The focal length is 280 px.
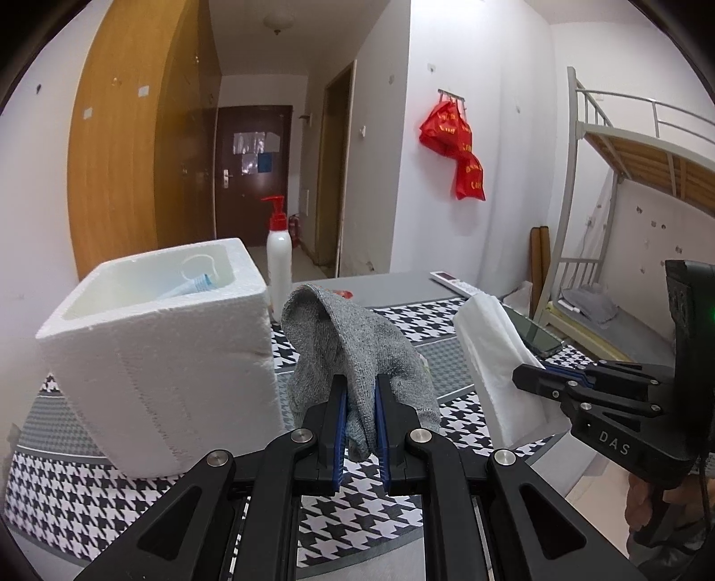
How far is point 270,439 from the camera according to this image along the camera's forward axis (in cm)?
21.4

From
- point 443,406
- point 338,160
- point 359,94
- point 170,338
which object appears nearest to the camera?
point 170,338

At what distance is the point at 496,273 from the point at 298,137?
309.5 cm

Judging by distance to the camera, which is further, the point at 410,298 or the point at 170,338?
the point at 410,298

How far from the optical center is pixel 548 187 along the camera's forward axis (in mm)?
1811

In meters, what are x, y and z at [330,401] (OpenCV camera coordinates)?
(-0.011, 0.033, 0.098)

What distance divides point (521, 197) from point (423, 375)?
2.206m

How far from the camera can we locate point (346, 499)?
0.190 metres

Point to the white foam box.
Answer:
(166, 371)

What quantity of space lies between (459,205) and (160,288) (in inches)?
65.85

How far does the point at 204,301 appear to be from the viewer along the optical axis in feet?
0.464

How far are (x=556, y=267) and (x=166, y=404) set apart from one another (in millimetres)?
1601

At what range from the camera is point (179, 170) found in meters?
1.404

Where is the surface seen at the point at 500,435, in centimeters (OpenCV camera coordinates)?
(10.2, 9.0, 16.6)

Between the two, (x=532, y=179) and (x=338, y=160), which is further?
(x=338, y=160)

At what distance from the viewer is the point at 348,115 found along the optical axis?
5.865ft

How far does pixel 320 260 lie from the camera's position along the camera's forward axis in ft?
9.827

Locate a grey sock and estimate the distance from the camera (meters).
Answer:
(358, 339), 0.122 meters

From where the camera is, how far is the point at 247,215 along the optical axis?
342.9cm
